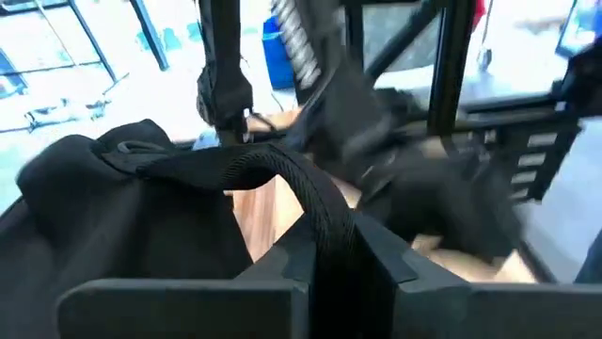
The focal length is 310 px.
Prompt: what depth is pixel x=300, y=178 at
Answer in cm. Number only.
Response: 8.8

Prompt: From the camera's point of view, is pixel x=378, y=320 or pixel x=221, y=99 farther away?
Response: pixel x=221, y=99

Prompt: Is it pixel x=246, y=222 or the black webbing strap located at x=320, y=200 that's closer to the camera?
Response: black webbing strap located at x=320, y=200

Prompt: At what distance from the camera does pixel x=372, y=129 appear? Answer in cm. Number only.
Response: 27.2

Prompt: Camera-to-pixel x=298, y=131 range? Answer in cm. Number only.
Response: 28.4

